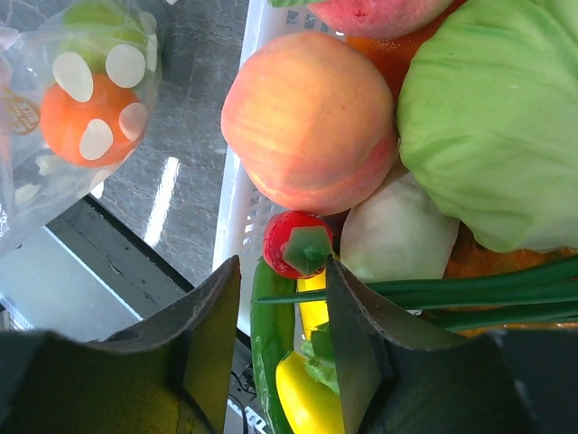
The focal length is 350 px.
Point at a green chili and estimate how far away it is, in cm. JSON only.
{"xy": [269, 335], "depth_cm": 21.8}
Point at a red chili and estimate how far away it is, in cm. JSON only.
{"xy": [291, 245], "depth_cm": 14.6}
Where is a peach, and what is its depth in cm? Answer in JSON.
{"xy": [307, 122], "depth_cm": 13.0}
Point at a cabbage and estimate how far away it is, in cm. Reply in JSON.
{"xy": [492, 118], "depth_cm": 10.2}
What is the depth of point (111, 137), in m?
0.260
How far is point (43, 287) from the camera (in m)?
0.662
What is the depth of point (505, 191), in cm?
10.5
